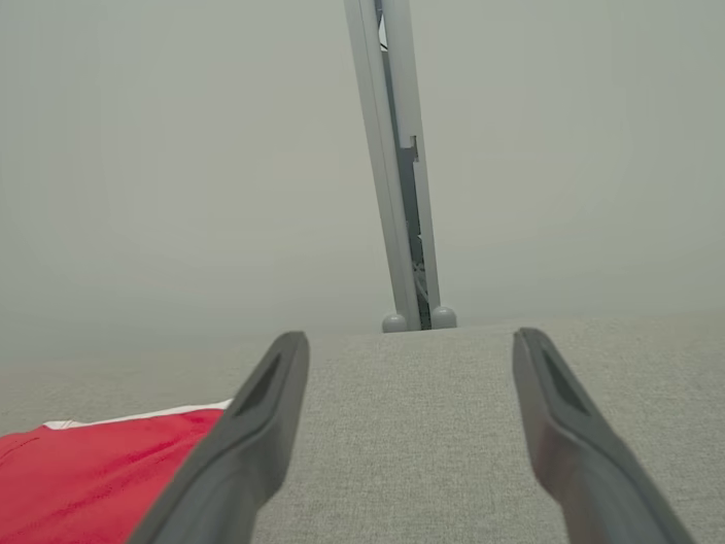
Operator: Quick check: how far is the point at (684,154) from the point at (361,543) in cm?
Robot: approx. 64.3 cm
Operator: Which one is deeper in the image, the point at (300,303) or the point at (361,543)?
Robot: the point at (300,303)
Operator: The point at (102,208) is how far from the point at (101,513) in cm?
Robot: approx. 61.4 cm
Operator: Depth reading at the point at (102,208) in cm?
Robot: approx. 77.4 cm
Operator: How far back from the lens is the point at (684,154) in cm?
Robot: approx. 64.3 cm
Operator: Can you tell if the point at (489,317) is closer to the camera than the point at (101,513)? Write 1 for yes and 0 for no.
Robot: 0
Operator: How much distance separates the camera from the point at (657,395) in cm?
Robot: approx. 33.8 cm
